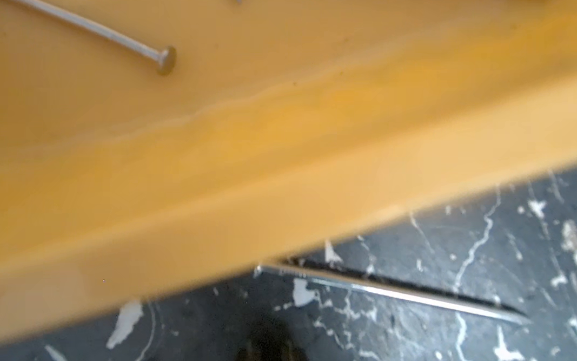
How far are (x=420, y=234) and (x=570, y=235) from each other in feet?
0.127

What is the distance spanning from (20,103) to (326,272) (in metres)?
0.082

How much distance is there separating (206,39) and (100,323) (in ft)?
0.234

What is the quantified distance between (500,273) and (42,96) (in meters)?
0.120

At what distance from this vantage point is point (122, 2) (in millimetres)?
79

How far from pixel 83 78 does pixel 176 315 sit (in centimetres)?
5.9

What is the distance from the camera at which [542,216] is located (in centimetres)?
9.5

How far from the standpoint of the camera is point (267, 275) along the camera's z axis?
93mm

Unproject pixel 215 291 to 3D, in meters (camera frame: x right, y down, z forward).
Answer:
(-0.019, 0.026, 0.093)

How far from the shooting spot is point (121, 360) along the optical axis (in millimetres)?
94

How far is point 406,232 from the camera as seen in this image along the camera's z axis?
94mm

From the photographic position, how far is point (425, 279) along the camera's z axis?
9.6cm

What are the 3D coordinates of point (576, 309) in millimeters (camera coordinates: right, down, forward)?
(75, 31, 99)

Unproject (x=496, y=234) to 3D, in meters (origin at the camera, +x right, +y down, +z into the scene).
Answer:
(0.052, 0.013, 0.095)

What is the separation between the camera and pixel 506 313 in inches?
3.82

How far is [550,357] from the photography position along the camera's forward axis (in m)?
0.101

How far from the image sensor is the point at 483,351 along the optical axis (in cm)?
9.9

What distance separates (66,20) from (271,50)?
0.047 metres
